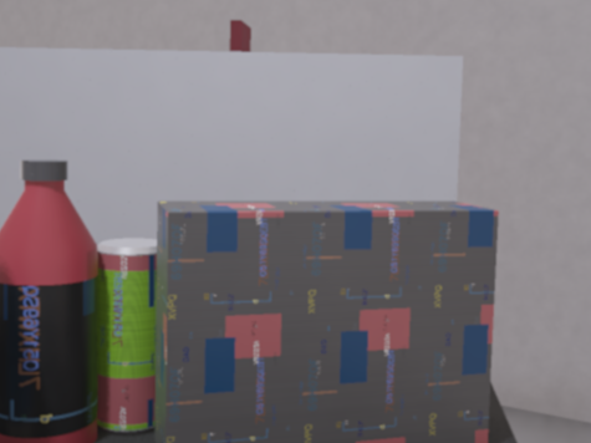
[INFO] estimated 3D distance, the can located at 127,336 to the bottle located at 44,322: 6.3 cm
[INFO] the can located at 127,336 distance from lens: 54.6 cm
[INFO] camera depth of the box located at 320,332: 50.1 cm
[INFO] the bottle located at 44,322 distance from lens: 50.3 cm
